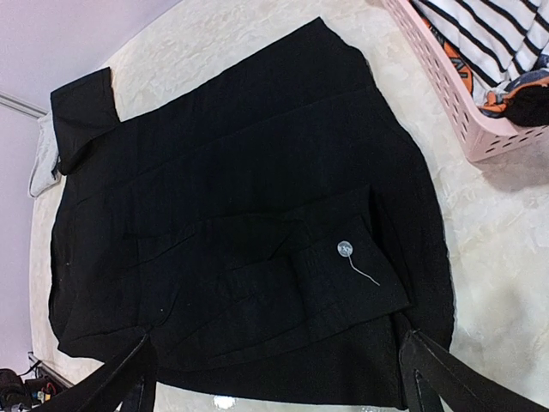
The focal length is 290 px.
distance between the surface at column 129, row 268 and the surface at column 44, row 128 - 65.5 cm.
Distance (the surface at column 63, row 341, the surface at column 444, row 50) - 65.9 cm.
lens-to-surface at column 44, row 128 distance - 64.5 cm.
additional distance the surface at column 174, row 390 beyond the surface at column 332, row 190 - 4.8 cm.
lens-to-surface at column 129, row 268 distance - 33.0 cm.
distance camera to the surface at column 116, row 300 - 32.4 cm.
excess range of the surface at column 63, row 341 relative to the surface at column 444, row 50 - 20.5 cm.
